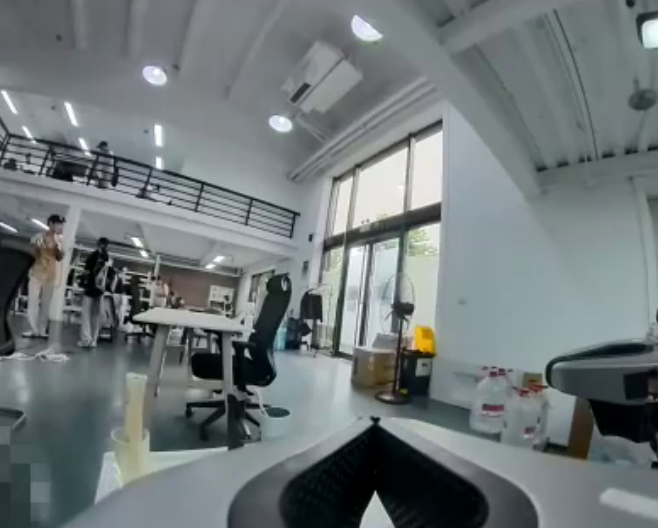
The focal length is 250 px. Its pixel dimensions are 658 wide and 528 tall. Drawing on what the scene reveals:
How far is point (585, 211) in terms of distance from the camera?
5.684 ft

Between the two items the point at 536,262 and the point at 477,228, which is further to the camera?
the point at 477,228

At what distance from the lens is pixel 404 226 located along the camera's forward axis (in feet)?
13.045

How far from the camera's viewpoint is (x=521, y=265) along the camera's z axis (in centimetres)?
218.7

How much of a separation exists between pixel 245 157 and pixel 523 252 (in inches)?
219.77

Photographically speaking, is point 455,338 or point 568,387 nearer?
point 568,387

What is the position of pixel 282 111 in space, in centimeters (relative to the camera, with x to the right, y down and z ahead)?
(-100.7, -311.5, 499.5)

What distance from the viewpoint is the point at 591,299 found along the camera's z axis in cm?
156.4

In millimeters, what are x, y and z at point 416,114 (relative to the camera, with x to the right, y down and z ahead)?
(1396, -2594, 3973)

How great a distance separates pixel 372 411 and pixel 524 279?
6.601 ft

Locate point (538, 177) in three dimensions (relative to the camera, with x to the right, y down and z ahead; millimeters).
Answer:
(2159, -1003, 2150)

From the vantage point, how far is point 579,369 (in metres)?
0.121

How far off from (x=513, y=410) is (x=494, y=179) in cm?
254.4

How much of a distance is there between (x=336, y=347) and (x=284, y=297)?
3138 mm

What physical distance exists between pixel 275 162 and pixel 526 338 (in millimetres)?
5986

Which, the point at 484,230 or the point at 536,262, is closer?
the point at 536,262

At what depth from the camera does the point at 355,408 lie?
82.90 inches

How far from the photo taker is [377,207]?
185.11 inches

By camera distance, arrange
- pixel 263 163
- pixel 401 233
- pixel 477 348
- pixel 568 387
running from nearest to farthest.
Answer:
pixel 568 387 → pixel 477 348 → pixel 401 233 → pixel 263 163

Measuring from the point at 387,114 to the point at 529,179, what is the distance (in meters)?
2.940

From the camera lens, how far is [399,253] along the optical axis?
155.91 inches

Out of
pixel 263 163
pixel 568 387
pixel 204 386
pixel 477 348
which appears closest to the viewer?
pixel 568 387

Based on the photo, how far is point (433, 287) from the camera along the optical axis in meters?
3.318
